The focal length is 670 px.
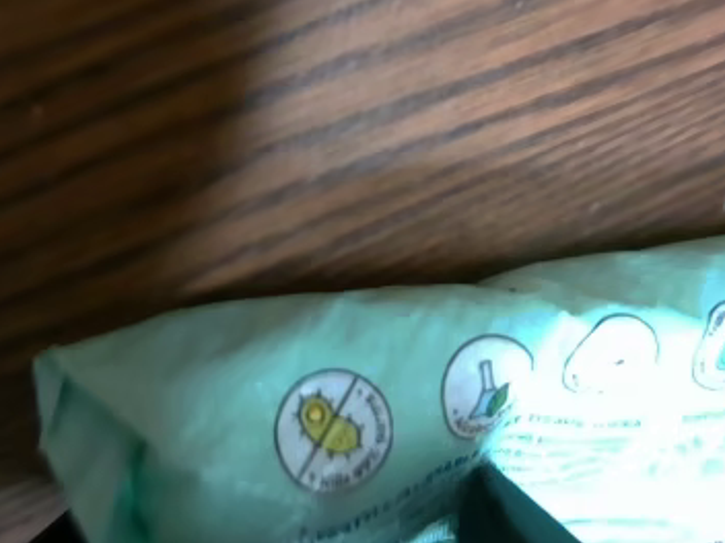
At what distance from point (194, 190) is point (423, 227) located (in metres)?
0.03

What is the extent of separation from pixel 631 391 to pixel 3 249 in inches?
3.33

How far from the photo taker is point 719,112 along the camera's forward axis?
0.10 metres

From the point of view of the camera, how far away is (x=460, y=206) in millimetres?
93

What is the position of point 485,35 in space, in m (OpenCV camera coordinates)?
(0.015, -0.029, 0.082)

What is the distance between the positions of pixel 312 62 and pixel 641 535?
92mm

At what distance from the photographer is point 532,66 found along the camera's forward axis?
0.09 m

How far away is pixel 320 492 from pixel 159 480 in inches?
0.73

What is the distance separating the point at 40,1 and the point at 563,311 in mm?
71

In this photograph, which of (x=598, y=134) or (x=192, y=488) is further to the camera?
(x=598, y=134)

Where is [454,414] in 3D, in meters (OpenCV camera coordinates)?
(0.011, 0.017, 0.083)

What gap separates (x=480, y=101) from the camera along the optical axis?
0.09 m

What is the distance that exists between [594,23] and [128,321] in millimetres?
70

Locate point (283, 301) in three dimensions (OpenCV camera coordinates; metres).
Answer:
(-0.010, 0.004, 0.084)

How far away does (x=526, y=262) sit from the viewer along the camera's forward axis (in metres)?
0.10

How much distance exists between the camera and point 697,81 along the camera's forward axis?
0.10 m

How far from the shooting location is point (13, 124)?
0.221 feet

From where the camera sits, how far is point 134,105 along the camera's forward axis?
0.232 feet

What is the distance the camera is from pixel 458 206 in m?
0.09
